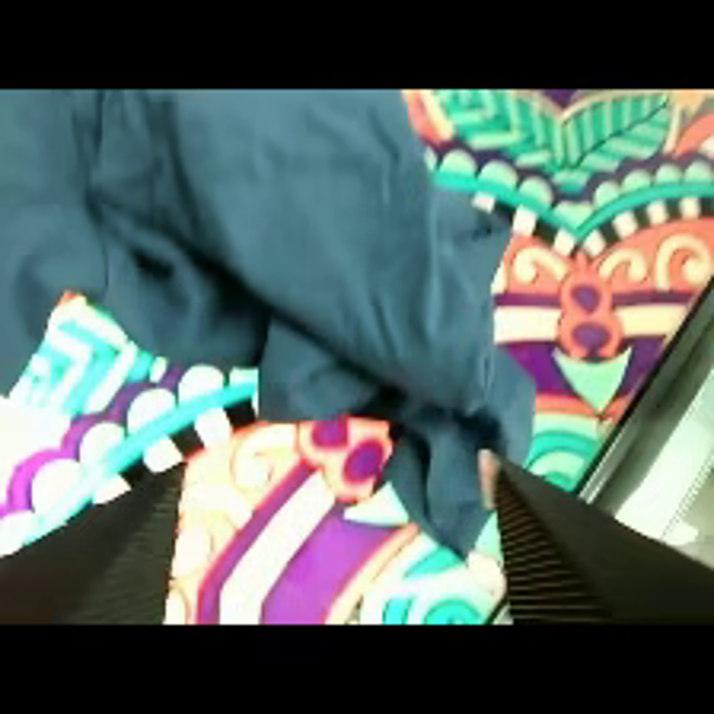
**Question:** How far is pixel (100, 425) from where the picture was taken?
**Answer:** Estimated at 16.5 inches.

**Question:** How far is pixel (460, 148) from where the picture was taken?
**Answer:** Estimated at 21.2 inches.

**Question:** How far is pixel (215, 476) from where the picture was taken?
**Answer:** Estimated at 17.3 inches.

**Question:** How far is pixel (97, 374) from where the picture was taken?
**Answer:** Estimated at 16.6 inches.

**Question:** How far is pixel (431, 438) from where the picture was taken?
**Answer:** Estimated at 19.2 inches.

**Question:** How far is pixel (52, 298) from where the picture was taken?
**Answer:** Estimated at 16.3 inches.

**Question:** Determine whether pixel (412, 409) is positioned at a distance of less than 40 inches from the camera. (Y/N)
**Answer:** Y

